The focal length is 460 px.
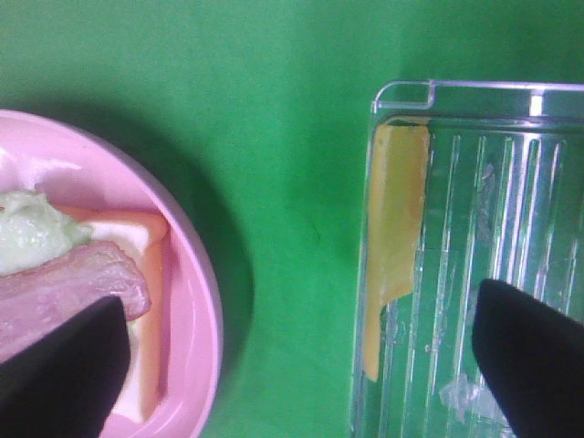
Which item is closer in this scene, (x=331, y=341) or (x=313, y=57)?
(x=313, y=57)

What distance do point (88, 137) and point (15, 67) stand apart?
0.246 feet

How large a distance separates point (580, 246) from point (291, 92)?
0.501 ft

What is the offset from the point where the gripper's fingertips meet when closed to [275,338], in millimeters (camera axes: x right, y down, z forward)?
(-9, 42, 125)

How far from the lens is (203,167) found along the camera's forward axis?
235 millimetres

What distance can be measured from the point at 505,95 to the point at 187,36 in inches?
5.97

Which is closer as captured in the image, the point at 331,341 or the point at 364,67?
the point at 364,67

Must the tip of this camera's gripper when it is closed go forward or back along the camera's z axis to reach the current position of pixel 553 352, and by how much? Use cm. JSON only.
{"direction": "back", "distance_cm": 3.3}

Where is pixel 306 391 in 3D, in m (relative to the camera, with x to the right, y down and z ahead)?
(0.008, 0.102, 0.249)

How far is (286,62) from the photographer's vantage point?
0.220 m

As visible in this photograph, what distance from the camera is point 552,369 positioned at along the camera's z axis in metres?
0.088

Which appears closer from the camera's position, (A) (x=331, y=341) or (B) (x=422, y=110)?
(B) (x=422, y=110)

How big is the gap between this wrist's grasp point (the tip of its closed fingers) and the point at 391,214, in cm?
10.7

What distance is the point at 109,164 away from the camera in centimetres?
23.0

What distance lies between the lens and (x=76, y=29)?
233 mm

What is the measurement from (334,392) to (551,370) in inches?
6.85

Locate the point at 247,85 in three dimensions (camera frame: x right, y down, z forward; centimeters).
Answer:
(-2.2, -5.7, 22.5)

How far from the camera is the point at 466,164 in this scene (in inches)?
8.46

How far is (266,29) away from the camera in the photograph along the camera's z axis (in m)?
0.219

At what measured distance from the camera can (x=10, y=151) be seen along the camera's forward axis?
24.0 cm

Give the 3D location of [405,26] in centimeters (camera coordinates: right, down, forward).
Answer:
(5.2, -8.1, 21.0)

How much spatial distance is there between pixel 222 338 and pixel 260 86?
0.410 feet

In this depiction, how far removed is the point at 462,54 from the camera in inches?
8.20

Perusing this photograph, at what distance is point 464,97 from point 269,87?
91 millimetres

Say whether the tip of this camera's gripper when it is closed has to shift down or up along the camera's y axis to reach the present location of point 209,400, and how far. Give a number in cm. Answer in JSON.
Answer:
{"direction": "down", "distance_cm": 6.4}
